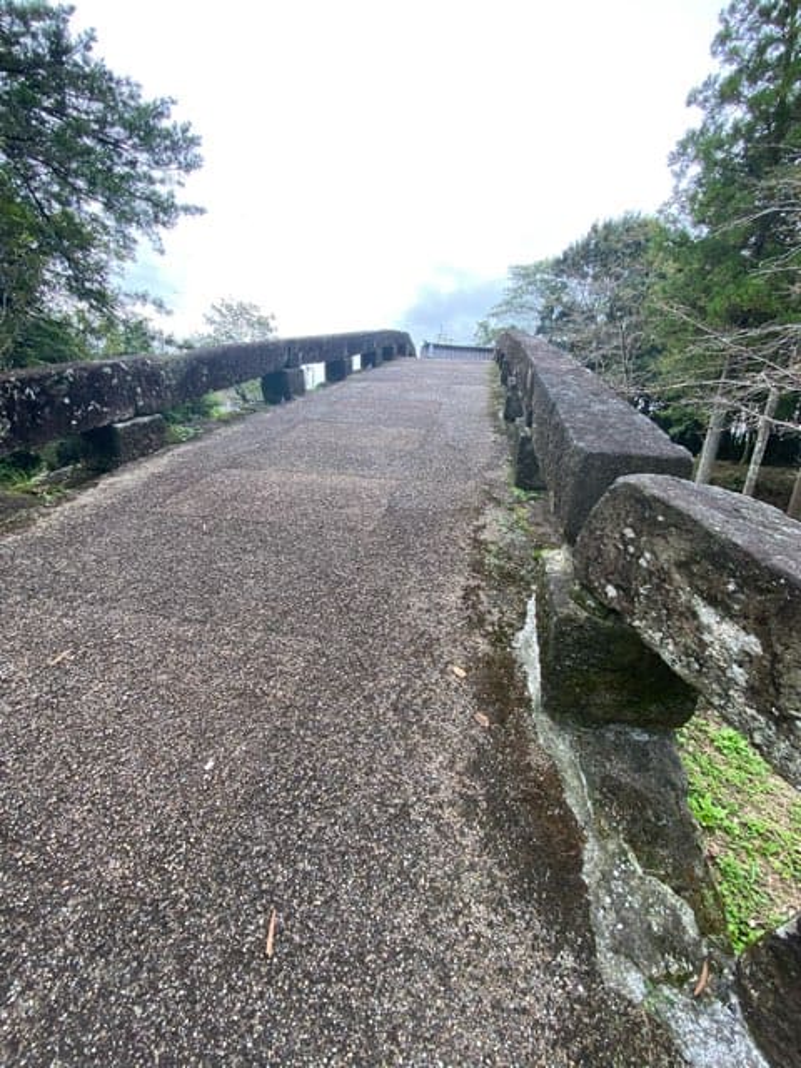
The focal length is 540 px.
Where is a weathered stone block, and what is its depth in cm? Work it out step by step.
Pixel: (583, 429)
Opposite edges: (504, 334), (619, 474)
Apparent span = √((619 − 504)² + (474 − 334)²) = 181 px
True span ≈ 77.7 cm
Depth = focal length × true span / apparent span = 540 × 77.7 / 181 = 231.8 cm
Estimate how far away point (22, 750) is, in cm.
187.8
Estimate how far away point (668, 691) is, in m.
1.943
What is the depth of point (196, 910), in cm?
165.6
